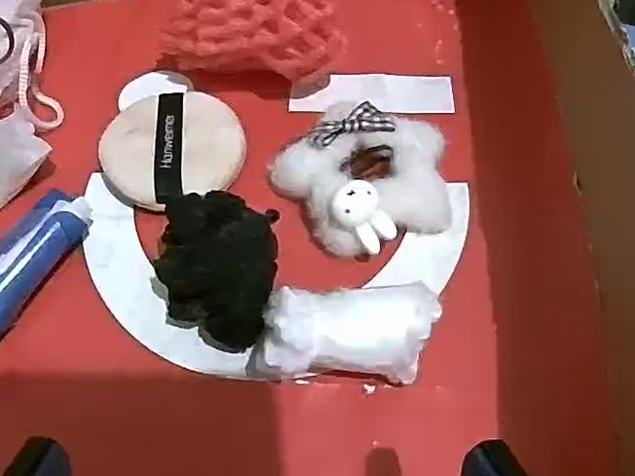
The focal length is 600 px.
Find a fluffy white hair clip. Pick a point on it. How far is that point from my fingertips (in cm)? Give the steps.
Where the fingertips would meet: pixel (266, 453), depth ≈ 12.9 cm
Fluffy white hair clip: pixel (366, 178), depth ≈ 19.2 cm
Forward = object depth − fingertip depth = 19.2 − 12.9 = 6.3 cm
Right of the fingertips ≈ 3.3 cm
Down from the fingertips ≈ -7.2 cm
Distance = √(forward² + right² + down²) = √(6.3² + 3.3² + (-7.2)²) = 10.1 cm
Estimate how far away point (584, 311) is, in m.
0.14
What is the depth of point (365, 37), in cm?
24.2
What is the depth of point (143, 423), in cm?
17.5
